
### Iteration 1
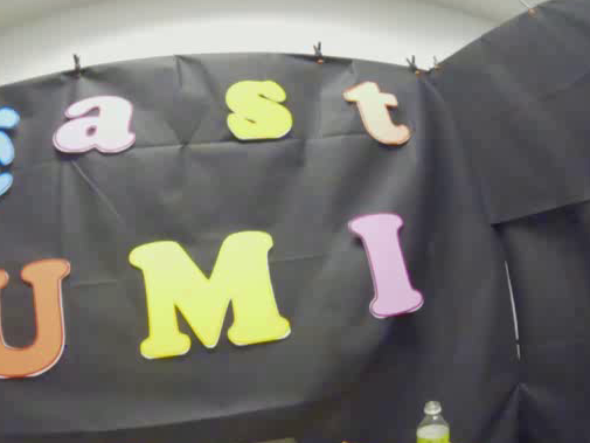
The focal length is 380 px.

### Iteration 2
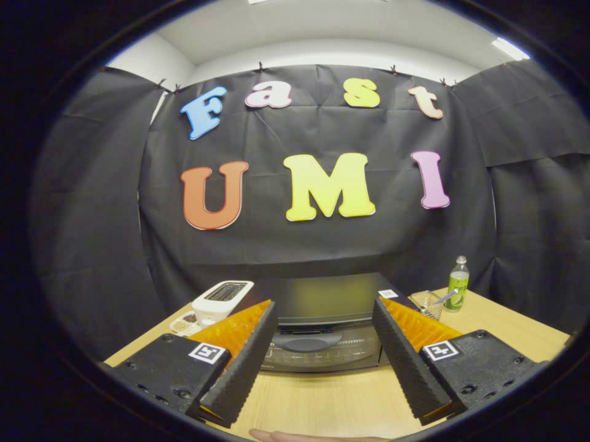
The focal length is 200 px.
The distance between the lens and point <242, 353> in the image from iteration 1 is 789 millimeters.
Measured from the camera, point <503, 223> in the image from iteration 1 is 1152 millimeters away.
